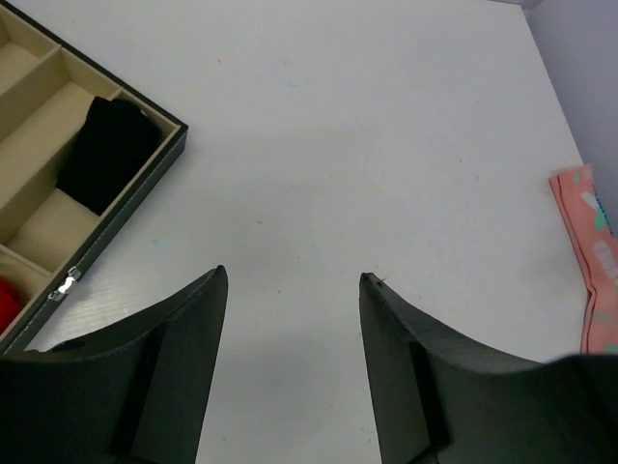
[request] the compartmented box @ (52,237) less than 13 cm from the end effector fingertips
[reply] No
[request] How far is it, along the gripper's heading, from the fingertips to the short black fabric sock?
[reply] 17.9 cm
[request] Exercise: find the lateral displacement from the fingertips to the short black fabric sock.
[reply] Left by 15.7 cm
